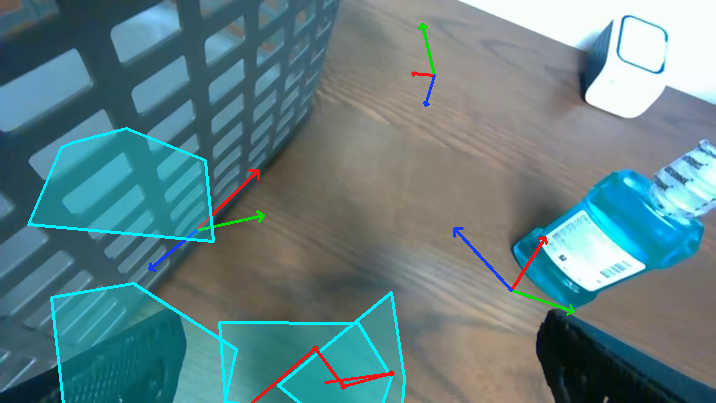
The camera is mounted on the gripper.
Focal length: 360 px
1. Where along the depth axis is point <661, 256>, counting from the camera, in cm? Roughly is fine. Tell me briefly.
The distance from the camera to point <661, 256> is 25 centimetres.
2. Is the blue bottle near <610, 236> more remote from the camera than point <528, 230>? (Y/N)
N.
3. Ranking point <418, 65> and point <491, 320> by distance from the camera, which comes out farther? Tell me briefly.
Between point <491, 320> and point <418, 65>, the one that lies farther from the camera is point <418, 65>.
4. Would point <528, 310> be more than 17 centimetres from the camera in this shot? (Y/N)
Y.
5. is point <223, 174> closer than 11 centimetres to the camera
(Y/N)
N.
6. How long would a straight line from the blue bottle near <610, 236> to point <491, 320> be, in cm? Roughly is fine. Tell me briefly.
The blue bottle near <610, 236> and point <491, 320> are 12 centimetres apart.
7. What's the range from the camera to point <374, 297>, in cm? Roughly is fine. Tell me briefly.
Measured from the camera, point <374, 297> is 30 centimetres away.
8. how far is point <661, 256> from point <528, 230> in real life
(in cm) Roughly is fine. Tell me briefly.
The distance from point <528, 230> to point <661, 256> is 13 centimetres.
